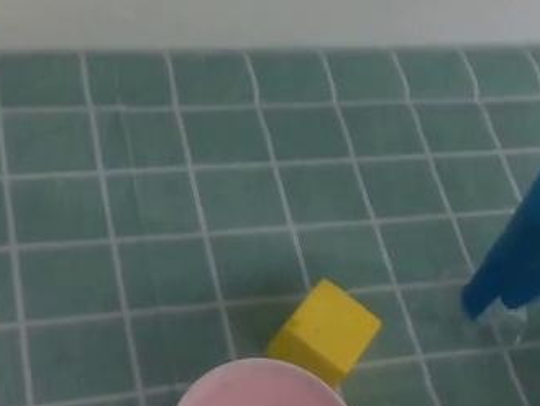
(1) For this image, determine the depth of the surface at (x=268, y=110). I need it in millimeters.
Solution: Depth: 585 mm.
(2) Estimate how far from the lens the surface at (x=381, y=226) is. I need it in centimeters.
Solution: Its depth is about 56.2 cm.
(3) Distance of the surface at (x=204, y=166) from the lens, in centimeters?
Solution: Around 54.9 cm.
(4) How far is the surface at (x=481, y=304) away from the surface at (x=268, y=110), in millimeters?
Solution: About 165 mm, straight-line.
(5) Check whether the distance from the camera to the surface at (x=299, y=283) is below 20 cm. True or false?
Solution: False.
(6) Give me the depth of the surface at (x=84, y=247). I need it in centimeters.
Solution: It's roughly 49.9 cm from the lens.
